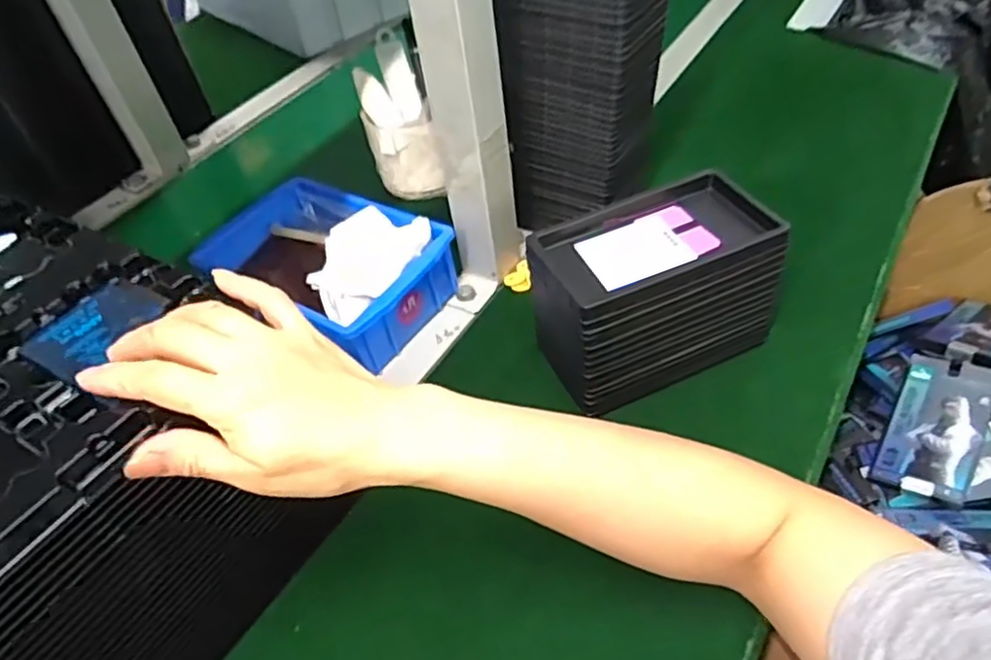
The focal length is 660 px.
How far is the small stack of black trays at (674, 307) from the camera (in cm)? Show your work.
Opposite edges: (536, 335), (788, 241)
Actual size ~ 20.6 cm
Apparent size = sqrt((788 - 536)**2 + (335 - 241)**2) = 269 px
Distance from the camera = focal length * actual size / apparent size = 660 * 20.6 / 269 = 50.5 cm
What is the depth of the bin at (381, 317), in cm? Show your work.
Opposite edges: (251, 204), (436, 314)
Actual size ~ 19.1 cm
Apparent size = sqrt((436 - 251)**2 + (314 - 204)**2) = 215 px
Distance from the camera = focal length * actual size / apparent size = 660 * 19.1 / 215 = 58.6 cm
